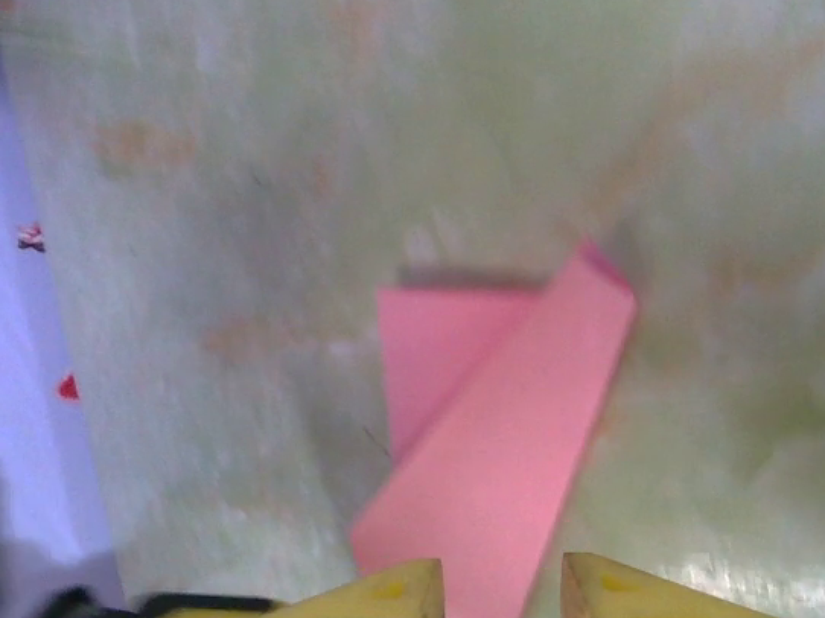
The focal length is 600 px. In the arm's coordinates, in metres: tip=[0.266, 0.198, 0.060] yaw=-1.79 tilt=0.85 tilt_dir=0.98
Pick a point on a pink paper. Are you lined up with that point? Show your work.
Pink paper: pixel (498, 378)
Spot straight below the gripper: (663, 498)
Gap right in the image ≈ -0.045 m
Gap up in the image ≈ 0.021 m
Image right, in the arm's axes = (cos(yaw), sin(yaw)) = (cos(-1.79), sin(-1.79)) = (-0.217, -0.976)
Image up, in the arm's axes = (-sin(yaw), cos(yaw)) = (0.976, -0.217)
Move = gap right · image right + gap up · image up = -0.045 · (-0.217, -0.976) + 0.021 · (0.976, -0.217) = (0.030, 0.039) m
Target = tip + move = (0.266, 0.198) + (0.030, 0.039) = (0.296, 0.237) m
Length of the move = √(0.030² + 0.039²) = 0.049 m
Lined up (within 0.02 m)? 0.049 ≥ 0.02, so no
